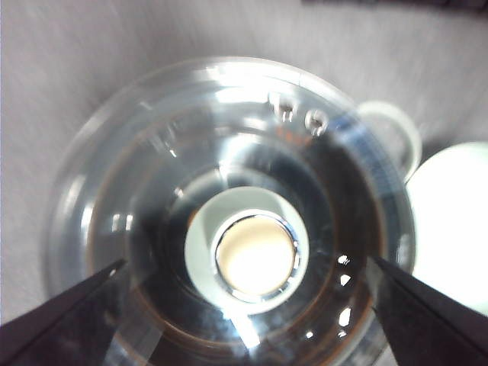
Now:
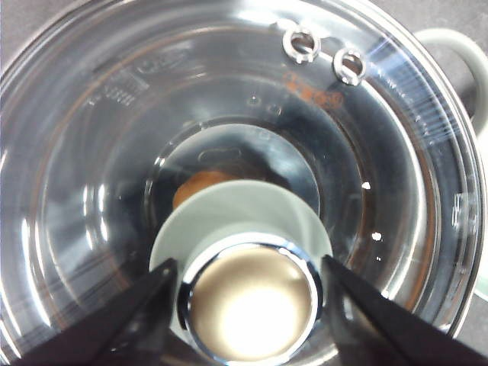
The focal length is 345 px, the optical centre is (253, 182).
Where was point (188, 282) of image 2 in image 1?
[218, 238]
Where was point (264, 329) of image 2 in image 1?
[262, 271]
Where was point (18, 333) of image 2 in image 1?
hidden
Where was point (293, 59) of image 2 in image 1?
[278, 119]
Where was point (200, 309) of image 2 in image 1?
[224, 256]
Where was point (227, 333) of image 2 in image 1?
[240, 273]
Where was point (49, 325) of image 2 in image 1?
hidden
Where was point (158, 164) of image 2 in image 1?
[173, 199]
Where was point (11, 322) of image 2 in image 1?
hidden
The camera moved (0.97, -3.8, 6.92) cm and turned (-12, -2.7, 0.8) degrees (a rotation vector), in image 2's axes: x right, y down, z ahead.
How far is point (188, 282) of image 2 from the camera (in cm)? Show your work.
Match in image 1: (218, 238)
Lens distortion: small
Without the rotation = (218, 238) rotated by (12, 2.7, -0.8) degrees = (235, 166)
Shift in y = 166 - 282 = -116 px
Pixels from centre = 166 - 182 = -16 px
Depth = (focal length * move down - pixels from centre * move ahead) / shift = (345 * (-3.8) - (-16) * 6.92) / (-116) = (-1311 - (-110.72)) / (-116) = -1200.28 / (-116) = 10.3 cm
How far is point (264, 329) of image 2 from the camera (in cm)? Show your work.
Match in image 1: (262, 271)
Lens distortion: small
Without the rotation = (262, 271) rotated by (12, 2.7, -0.8) degrees = (279, 197)
Shift in y = 197 - 329 = -132 px
Pixels from centre = 197 - 182 = 15 px
Depth = (focal length * move down - pixels from centre * move ahead) / shift = (345 * (-3.8) - 15 * 6.92) / (-132) = (-1311 - 103.8) / (-132) = -1414.8 / (-132) = 10.7 cm
